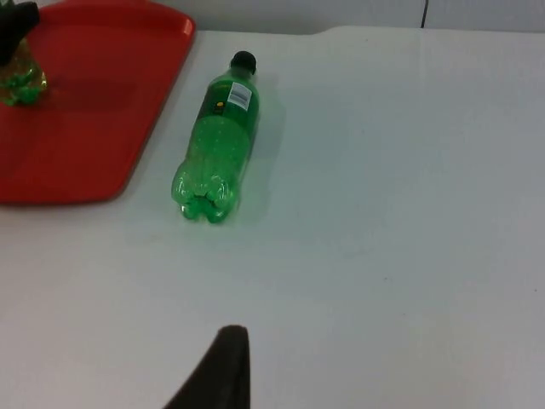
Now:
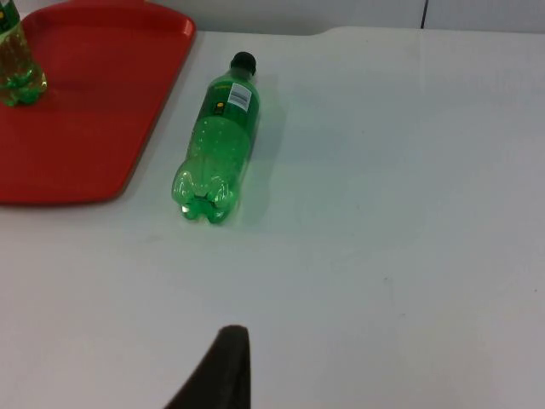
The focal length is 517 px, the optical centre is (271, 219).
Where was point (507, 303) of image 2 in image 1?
[508, 303]
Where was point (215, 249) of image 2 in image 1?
[214, 248]
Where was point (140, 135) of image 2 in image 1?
[140, 135]
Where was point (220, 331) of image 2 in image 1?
[219, 331]
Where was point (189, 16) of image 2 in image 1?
[189, 15]
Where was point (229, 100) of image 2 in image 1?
[229, 100]
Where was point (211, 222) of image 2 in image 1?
[211, 222]
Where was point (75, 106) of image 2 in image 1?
[75, 105]
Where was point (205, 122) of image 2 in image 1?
[204, 121]
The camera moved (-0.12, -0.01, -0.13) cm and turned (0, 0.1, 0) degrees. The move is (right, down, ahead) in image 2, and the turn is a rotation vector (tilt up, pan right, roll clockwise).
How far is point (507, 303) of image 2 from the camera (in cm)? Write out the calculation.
Match in image 1: (508, 303)
Lens distortion: small
With the camera's turn undone = (508, 303) rotated by (0, -0.1, 0) degrees = (507, 303)
Shift in x = 507 - 507 = 0 px, too small to triangulate
Depth by eye: about 44.1 cm
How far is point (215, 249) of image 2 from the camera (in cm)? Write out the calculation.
Match in image 1: (214, 248)
Lens distortion: small
With the camera's turn undone = (214, 248) rotated by (0, -0.1, 0) degrees = (213, 248)
Shift in x = 213 - 215 = -2 px, too small to triangulate
Depth by eye: about 48.9 cm
